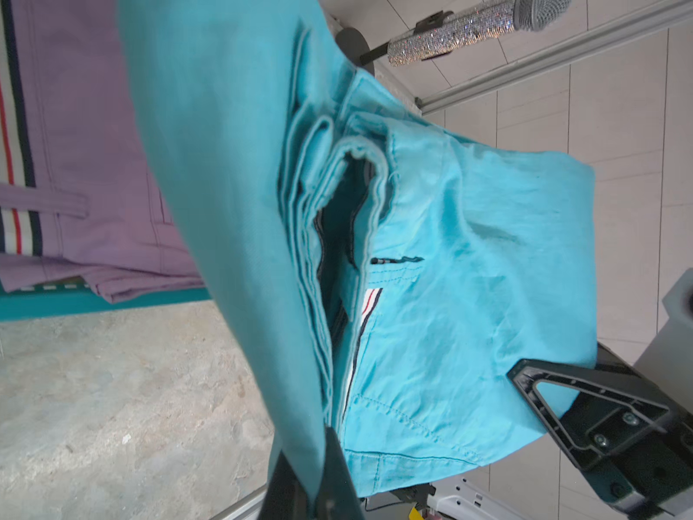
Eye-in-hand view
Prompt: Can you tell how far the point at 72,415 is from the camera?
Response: 24.1 centimeters

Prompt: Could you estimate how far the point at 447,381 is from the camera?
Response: 19.8 centimeters

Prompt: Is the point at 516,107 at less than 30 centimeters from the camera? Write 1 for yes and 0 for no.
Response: 0

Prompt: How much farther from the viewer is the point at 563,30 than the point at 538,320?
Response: 43.4 centimeters

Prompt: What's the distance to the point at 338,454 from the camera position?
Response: 7.2 centimeters

